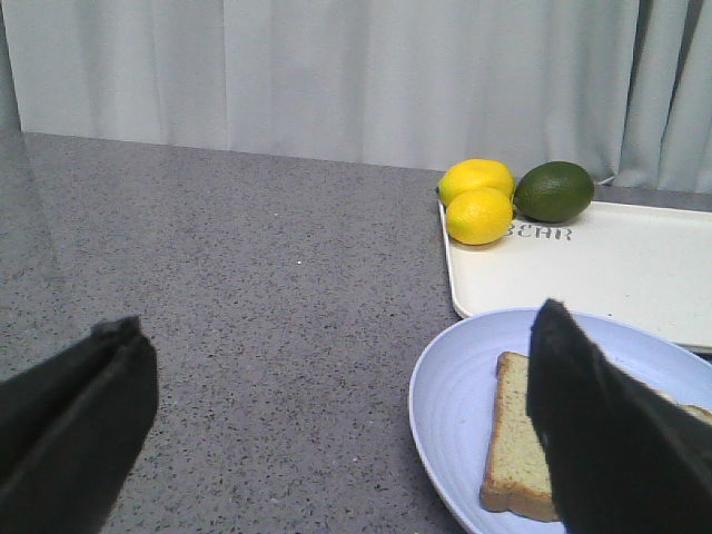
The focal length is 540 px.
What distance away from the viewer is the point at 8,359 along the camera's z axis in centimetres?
37.6

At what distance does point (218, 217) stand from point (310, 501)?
353 mm

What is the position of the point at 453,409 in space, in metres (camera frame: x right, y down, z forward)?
(0.062, 0.108, 0.353)

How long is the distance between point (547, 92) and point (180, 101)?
0.479m

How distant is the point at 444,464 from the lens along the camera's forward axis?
308 mm

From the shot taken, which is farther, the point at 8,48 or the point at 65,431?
the point at 8,48

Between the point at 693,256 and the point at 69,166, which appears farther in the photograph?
the point at 69,166

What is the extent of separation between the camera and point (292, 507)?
0.291 metres

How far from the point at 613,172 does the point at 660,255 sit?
0.207 m

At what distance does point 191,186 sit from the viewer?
649mm

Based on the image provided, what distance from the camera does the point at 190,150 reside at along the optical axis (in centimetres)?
75.5

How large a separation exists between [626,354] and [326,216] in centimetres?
32.5

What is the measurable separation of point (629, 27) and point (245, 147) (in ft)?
1.639

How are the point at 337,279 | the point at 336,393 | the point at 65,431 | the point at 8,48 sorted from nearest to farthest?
1. the point at 65,431
2. the point at 336,393
3. the point at 337,279
4. the point at 8,48

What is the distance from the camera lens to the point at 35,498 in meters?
0.067

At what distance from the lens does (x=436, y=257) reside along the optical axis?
1.756ft

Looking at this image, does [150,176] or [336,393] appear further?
[150,176]

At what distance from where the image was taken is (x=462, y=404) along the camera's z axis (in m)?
0.360

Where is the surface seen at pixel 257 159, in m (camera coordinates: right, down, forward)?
(-0.135, -0.112, 0.742)

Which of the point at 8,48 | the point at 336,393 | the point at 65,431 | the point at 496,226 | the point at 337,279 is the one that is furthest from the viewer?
the point at 8,48

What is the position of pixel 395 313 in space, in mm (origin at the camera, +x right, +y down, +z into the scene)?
(32, 59, 451)

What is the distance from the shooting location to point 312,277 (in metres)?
0.490

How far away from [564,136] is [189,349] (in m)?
0.562
